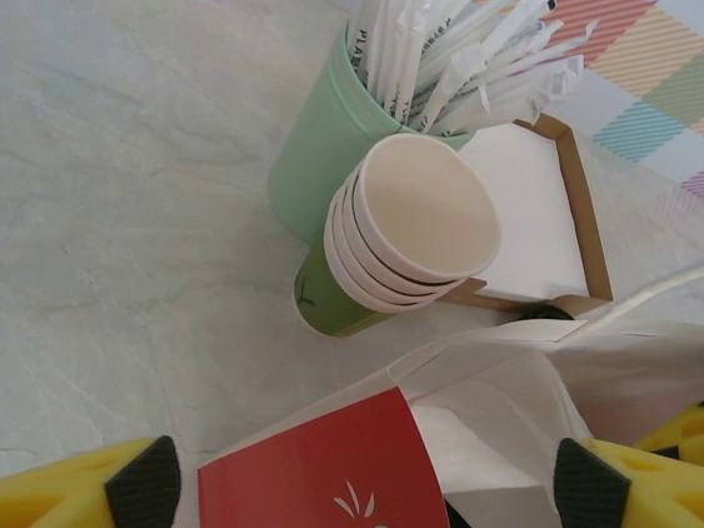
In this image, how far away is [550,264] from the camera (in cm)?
46.2

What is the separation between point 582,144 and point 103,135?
0.561 metres

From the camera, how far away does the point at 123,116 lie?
1.261 feet

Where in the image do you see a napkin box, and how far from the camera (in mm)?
(533,217), 478 mm

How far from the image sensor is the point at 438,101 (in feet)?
0.836

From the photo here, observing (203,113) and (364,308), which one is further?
(203,113)

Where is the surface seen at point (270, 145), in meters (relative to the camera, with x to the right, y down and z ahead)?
(-0.070, -0.102, 0.431)

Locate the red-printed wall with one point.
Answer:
[334,504]

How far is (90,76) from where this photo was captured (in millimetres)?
387

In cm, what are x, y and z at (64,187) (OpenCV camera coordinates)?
(-19.9, -5.3, 34.4)

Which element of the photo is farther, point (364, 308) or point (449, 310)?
point (449, 310)

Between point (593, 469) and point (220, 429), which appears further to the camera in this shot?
point (220, 429)

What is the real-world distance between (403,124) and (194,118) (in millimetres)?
209

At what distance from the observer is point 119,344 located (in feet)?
1.038

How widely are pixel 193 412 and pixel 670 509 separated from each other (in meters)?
0.300

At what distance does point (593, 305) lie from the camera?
1.496ft

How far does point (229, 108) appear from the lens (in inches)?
16.90

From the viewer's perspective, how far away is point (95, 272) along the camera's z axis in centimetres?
32.9

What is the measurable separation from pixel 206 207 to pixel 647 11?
0.486 metres
